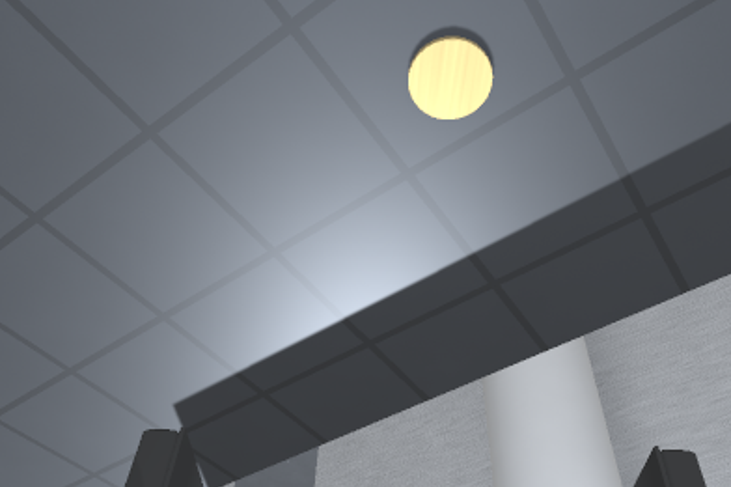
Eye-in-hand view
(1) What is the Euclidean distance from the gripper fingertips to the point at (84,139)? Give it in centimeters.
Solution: 15.4 centimeters
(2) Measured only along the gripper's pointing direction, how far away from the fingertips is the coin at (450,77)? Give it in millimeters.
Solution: 116 millimeters
